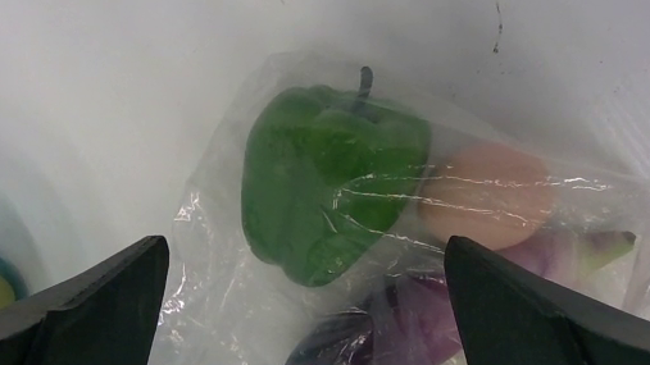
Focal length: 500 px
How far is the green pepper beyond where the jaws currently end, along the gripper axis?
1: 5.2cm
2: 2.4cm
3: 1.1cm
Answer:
1: 5.2cm
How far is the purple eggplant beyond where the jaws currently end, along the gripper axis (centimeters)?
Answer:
1.0cm
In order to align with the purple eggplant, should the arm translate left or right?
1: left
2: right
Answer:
2: right
